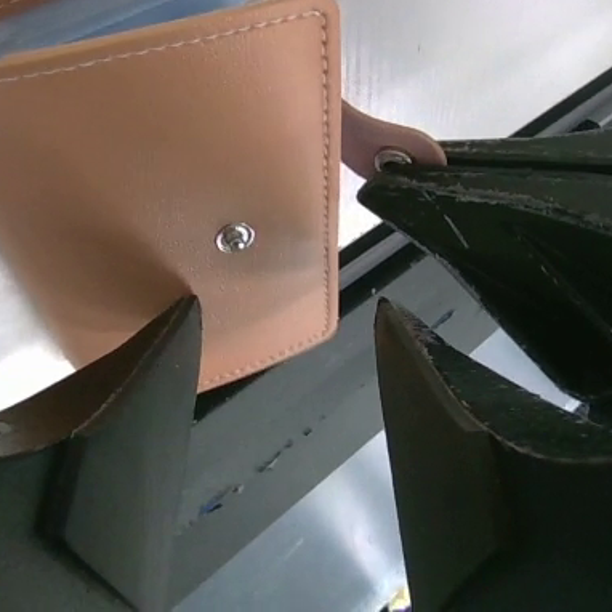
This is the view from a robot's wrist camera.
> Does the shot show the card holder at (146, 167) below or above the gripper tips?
Above.
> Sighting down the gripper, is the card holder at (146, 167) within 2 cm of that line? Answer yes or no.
No.
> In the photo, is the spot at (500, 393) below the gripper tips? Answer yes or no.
Yes.
